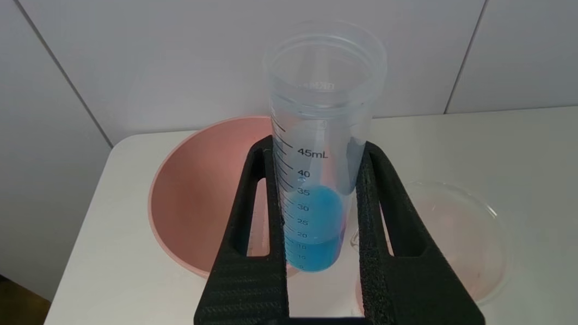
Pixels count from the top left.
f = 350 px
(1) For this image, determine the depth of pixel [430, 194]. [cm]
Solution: 34.1
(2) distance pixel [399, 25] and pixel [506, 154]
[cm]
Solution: 17.7
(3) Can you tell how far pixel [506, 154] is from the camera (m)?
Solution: 0.364
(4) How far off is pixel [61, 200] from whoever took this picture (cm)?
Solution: 51.8
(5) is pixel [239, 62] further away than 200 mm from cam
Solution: yes
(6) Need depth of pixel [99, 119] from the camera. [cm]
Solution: 39.4
